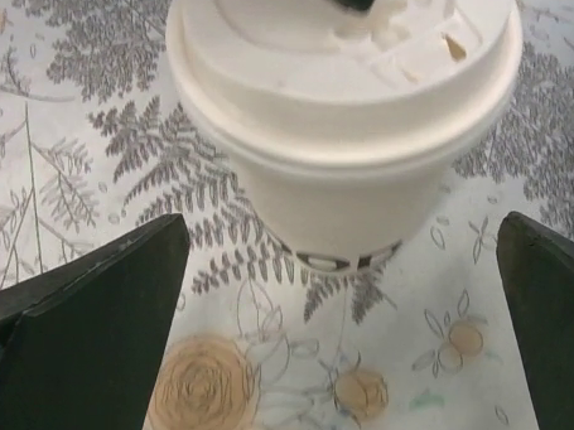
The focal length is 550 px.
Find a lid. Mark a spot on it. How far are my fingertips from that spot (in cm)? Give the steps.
Where the fingertips would meet: at (339, 226), depth ≈ 14.9 cm
Lid: at (327, 83), depth ≈ 11.1 cm
Forward = object depth - fingertip depth = 11.1 - 14.9 = -3.8 cm
Right of the fingertips ≈ -0.2 cm
Down from the fingertips ≈ -3.3 cm
Total distance = √(forward² + right² + down²) = √((-3.8)² + (-0.2)² + (-3.3)²) = 5.0 cm
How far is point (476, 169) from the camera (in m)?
0.243
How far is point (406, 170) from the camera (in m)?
0.118
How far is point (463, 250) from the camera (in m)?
0.223
